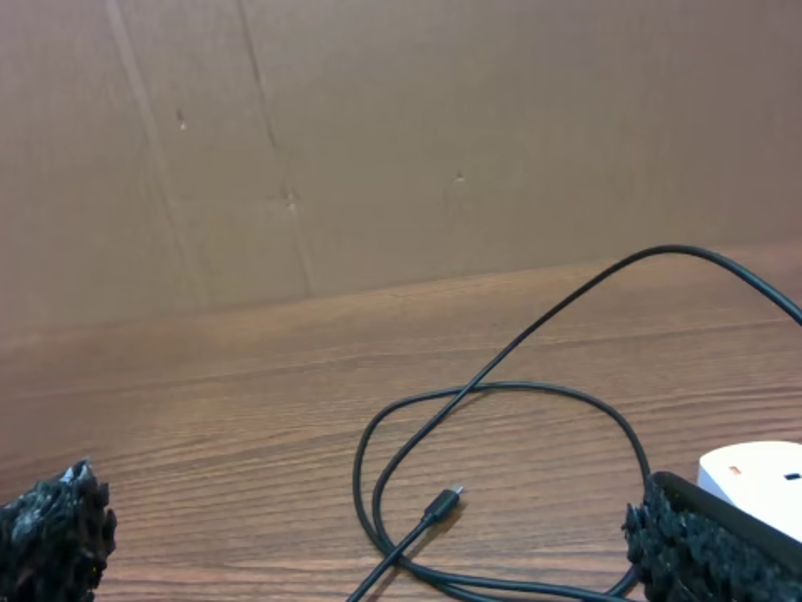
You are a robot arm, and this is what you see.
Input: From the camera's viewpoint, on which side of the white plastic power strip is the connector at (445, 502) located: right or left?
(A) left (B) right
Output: A
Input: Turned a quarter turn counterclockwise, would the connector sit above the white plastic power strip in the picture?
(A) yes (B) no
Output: B
